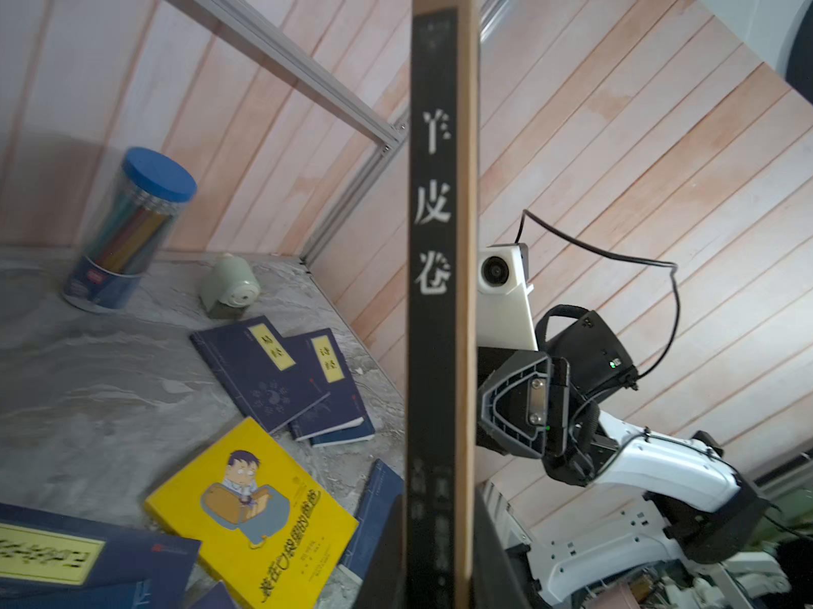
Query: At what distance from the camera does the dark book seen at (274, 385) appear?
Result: Roughly 53.7 cm.
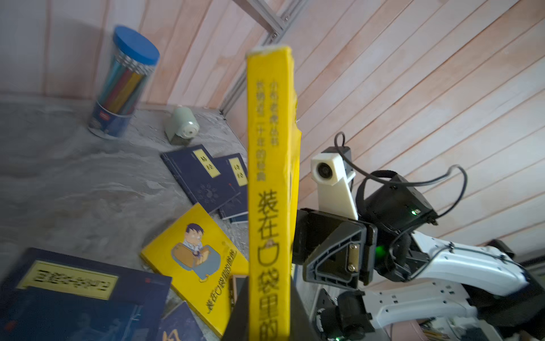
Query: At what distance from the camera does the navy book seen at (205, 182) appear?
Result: Roughly 50.2 cm.
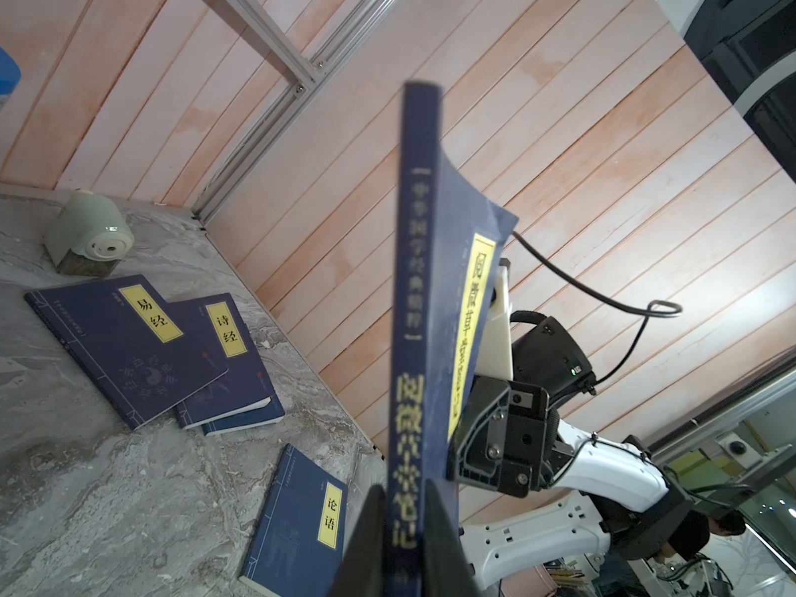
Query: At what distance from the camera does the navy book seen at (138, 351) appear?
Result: Roughly 41.3 cm.
